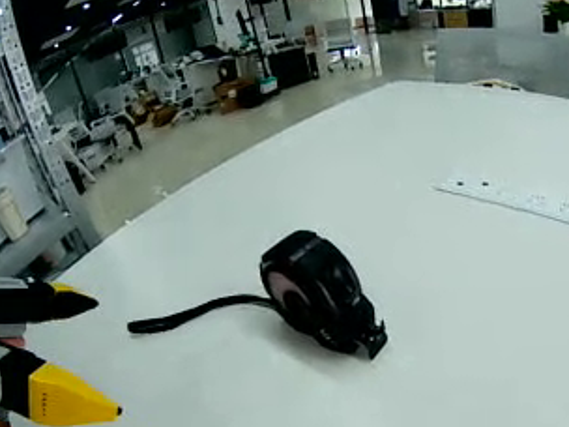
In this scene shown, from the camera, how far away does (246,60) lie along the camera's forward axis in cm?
505.1

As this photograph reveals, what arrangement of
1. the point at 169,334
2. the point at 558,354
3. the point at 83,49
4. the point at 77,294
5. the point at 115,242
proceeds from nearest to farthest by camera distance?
1. the point at 558,354
2. the point at 77,294
3. the point at 169,334
4. the point at 115,242
5. the point at 83,49

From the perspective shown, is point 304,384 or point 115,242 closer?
point 304,384

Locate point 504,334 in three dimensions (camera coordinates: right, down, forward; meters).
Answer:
(0.173, 0.091, 0.267)

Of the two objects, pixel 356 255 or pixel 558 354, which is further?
pixel 356 255

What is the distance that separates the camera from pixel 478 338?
0.272 meters

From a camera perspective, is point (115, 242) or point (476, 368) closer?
point (476, 368)

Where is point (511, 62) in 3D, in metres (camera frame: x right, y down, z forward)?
(0.595, -0.455, 0.921)

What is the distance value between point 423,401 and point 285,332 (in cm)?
14.0

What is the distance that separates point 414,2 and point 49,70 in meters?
5.691

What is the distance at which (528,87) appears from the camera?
90.4 cm

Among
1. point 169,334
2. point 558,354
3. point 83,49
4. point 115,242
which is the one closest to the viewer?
point 558,354

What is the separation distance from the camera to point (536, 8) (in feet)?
12.856

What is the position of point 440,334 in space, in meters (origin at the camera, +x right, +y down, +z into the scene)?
(0.124, 0.094, 0.288)

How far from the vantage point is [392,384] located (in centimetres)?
25.9

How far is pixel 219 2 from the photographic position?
17.944ft

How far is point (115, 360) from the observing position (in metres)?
0.369

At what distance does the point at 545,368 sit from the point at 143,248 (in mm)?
529

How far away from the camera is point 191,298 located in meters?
0.422

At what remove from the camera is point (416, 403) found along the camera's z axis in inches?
9.42

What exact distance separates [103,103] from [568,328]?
6180 mm

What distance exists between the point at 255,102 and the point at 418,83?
390.7 cm

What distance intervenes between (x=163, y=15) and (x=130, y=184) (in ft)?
11.610
